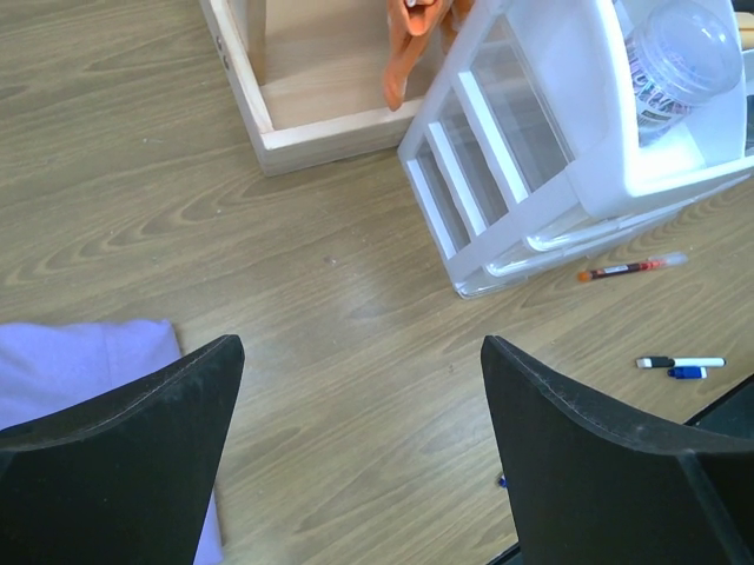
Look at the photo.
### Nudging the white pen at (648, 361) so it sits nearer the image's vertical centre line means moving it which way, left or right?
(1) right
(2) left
(2)

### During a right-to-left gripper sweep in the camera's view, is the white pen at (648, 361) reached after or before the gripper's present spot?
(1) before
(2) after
(1)

